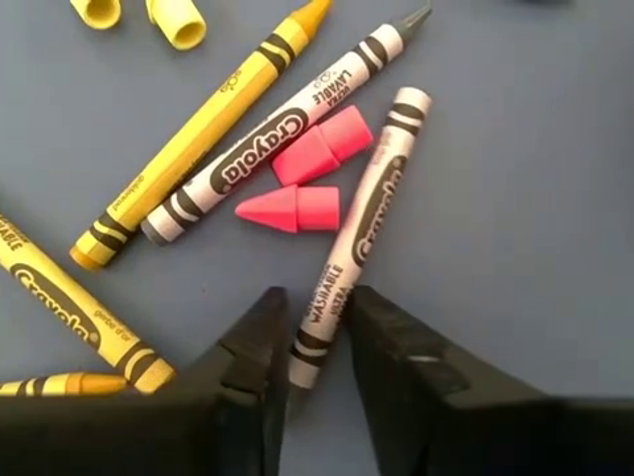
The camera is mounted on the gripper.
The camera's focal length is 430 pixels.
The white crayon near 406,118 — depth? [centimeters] Its depth is about 10.6 cm.
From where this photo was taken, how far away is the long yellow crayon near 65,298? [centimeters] Maybe 10.3 cm.
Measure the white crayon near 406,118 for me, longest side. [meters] Roughly 0.079 m at its longest.
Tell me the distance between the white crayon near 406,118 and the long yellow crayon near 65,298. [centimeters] 9.4 cm
